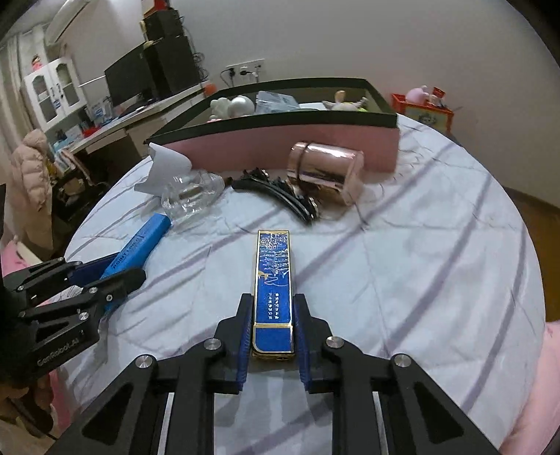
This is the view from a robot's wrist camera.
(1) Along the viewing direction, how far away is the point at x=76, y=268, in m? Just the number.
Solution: 0.121
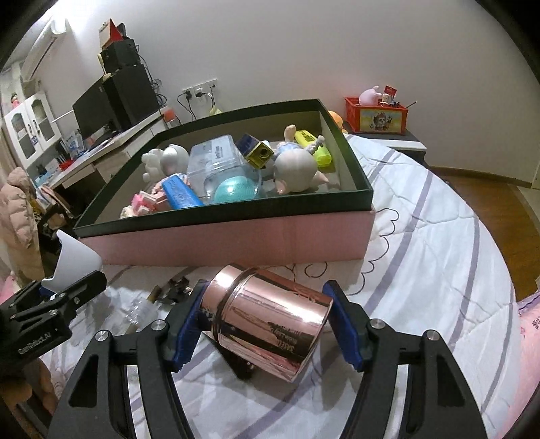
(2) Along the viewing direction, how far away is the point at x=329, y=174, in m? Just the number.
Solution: 0.200
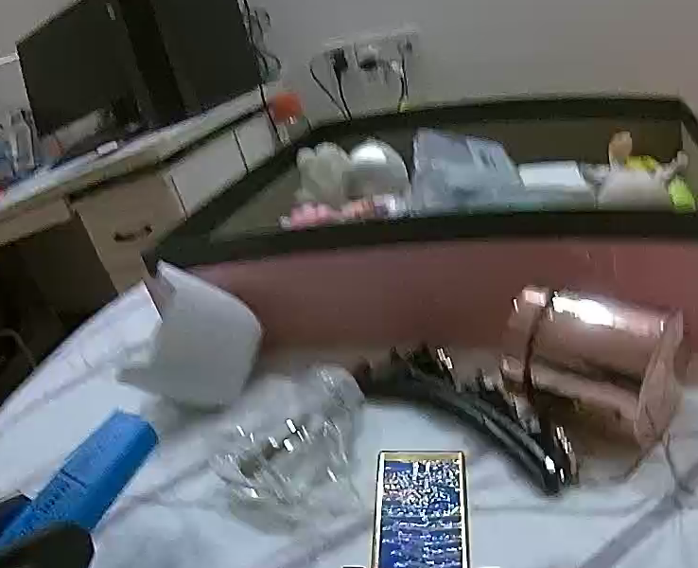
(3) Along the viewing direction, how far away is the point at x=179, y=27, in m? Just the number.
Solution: 1.178
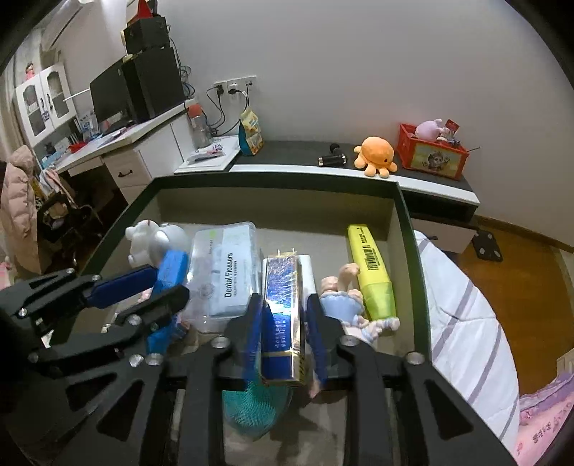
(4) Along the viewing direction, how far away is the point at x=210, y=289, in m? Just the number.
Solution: 0.150
